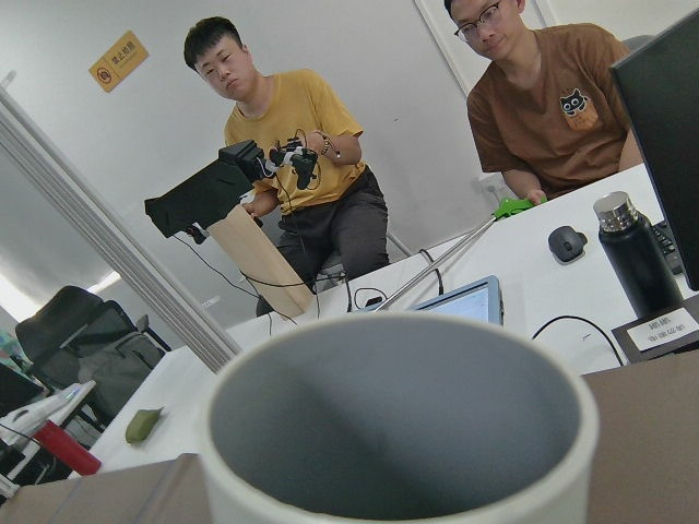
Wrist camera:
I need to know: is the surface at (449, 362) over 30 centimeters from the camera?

no

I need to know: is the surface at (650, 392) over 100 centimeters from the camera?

no

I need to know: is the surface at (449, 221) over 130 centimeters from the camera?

yes

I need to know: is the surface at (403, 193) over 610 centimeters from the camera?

no

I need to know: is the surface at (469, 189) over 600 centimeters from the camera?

no

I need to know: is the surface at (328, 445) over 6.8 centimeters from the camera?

yes

